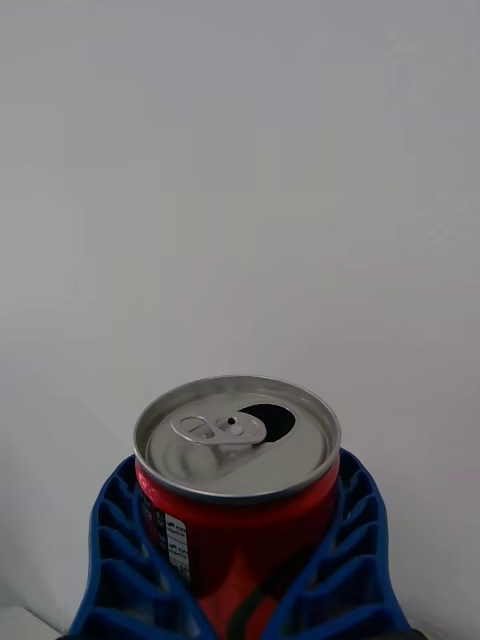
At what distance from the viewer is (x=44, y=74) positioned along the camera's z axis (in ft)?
0.929

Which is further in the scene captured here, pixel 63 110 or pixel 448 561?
pixel 63 110

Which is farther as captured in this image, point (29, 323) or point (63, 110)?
point (29, 323)

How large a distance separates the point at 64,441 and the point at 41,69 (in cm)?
34.2

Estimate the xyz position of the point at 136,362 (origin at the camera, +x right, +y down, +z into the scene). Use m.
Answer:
(-0.079, 0.032, 0.304)

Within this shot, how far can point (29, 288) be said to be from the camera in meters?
0.373

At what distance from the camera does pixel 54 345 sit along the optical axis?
1.219ft

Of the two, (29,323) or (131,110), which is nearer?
(131,110)

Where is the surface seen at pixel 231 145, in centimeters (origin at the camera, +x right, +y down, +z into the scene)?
(-0.4, -9.4, 20.9)

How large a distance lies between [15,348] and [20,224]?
0.143 metres

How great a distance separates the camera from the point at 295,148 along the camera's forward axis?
190 millimetres

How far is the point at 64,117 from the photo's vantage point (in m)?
0.281

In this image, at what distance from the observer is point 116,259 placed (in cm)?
28.7

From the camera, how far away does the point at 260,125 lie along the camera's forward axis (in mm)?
197

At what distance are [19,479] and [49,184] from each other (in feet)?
1.362

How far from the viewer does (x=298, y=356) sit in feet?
0.713

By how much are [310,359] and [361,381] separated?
1.15 inches
